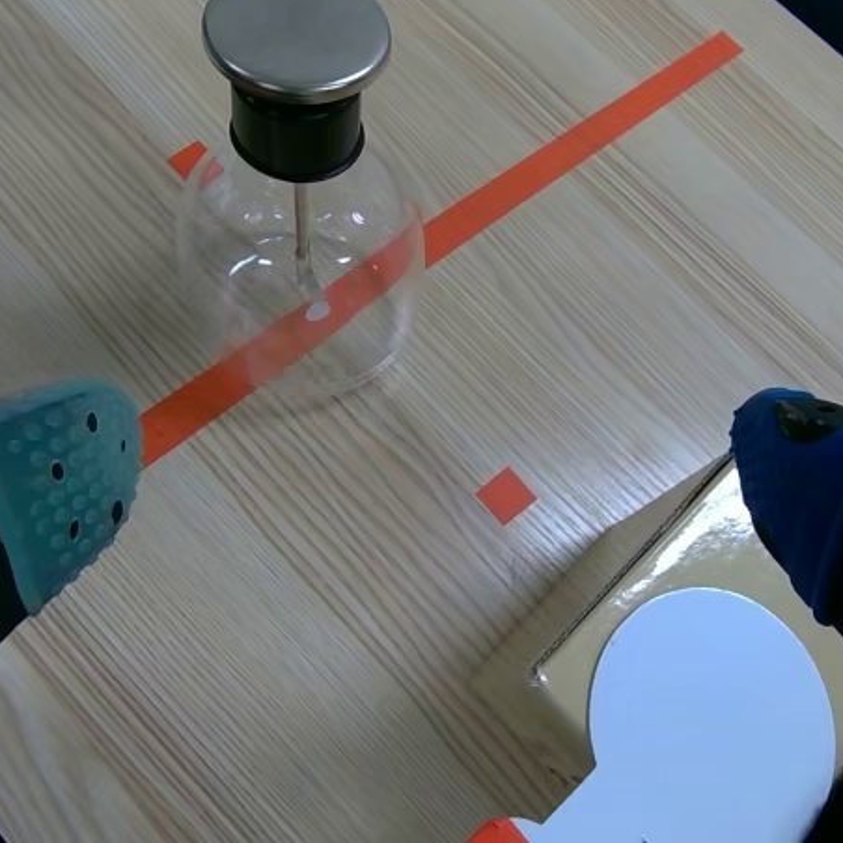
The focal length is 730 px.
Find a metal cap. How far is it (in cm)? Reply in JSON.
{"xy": [295, 32], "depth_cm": 19.2}
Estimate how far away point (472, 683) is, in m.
0.282
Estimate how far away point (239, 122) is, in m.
0.209
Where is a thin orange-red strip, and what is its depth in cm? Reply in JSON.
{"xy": [228, 381], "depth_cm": 31.0}
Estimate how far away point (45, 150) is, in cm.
33.6
